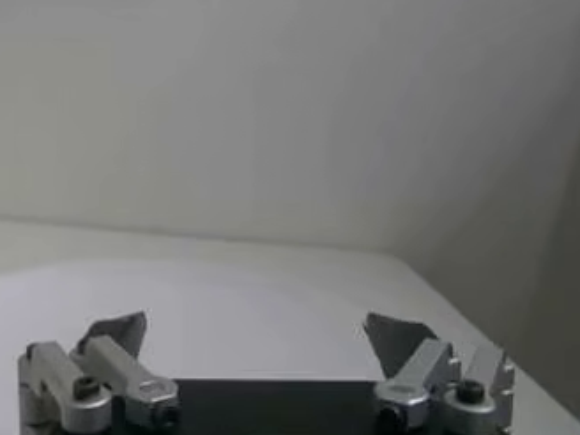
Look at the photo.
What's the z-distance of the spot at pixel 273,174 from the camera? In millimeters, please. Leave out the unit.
657
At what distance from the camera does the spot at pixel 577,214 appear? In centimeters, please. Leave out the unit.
75.5
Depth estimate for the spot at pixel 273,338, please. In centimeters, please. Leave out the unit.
41.9
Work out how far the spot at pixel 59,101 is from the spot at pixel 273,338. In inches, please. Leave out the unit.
13.7
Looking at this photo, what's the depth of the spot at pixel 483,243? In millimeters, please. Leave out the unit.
739
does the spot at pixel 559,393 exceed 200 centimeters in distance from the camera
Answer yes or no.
No.
